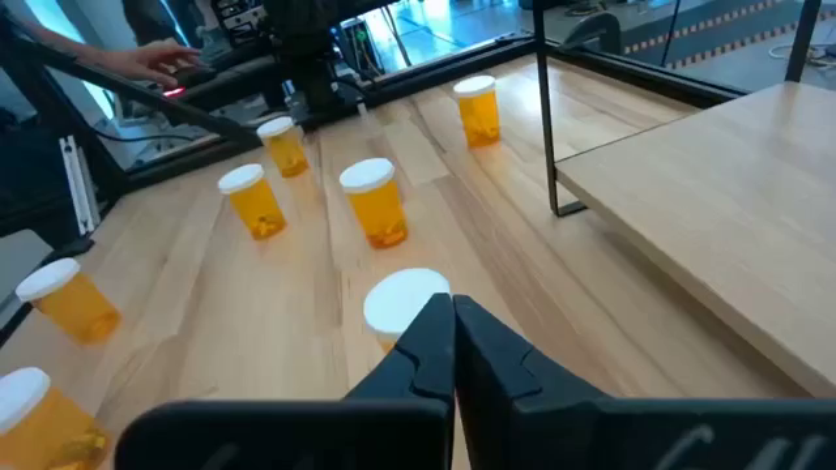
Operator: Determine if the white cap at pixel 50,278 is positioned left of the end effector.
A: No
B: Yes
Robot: B
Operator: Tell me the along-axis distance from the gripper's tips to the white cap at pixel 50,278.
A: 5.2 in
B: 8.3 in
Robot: B
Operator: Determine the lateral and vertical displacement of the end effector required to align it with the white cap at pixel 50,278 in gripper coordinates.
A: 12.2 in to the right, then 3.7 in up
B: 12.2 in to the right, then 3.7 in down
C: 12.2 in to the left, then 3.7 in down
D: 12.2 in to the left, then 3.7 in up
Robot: C
